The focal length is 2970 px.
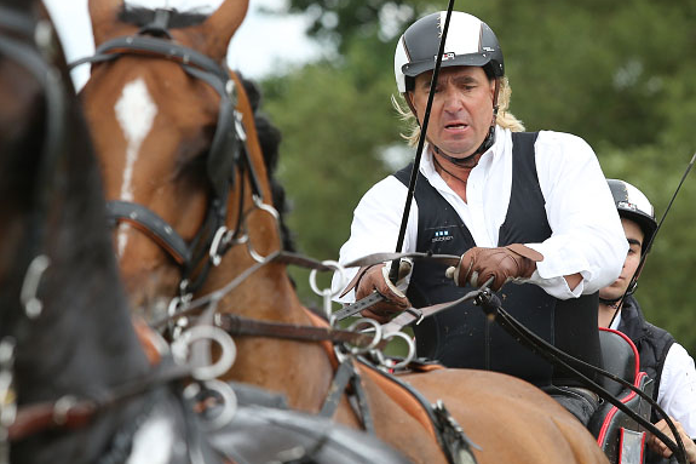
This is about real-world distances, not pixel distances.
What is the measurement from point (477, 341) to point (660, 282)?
27.0 m

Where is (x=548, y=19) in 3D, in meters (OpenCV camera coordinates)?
(2.81, -2.96, 41.52)

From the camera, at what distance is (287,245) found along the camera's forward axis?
8.27 meters

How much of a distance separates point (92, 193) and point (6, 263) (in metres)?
0.40

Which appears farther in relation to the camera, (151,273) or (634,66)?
(634,66)

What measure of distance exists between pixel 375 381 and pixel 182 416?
141 inches

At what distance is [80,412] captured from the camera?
14.6ft

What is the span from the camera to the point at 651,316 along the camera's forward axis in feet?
126

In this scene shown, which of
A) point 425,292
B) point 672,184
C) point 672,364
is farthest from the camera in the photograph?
point 672,184

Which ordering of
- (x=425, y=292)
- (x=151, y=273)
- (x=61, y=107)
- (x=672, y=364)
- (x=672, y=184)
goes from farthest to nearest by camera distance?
(x=672, y=184) → (x=672, y=364) → (x=425, y=292) → (x=151, y=273) → (x=61, y=107)

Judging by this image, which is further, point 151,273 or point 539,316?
point 539,316

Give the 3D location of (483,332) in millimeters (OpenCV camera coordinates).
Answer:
(485, 360, 10613)

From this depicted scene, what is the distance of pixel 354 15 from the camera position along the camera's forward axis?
59005 millimetres

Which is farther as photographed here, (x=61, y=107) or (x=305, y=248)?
(x=305, y=248)

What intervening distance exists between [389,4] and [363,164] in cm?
1359

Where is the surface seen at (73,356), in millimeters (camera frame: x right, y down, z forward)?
(-418, 190, 4522)

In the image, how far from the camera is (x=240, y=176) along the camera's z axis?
7.69 metres

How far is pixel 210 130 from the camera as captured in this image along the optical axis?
7311mm

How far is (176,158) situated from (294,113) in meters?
37.8

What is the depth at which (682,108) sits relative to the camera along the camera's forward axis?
128 feet

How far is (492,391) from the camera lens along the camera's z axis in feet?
30.8

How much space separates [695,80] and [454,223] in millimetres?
29860

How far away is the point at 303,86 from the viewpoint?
47.3 meters
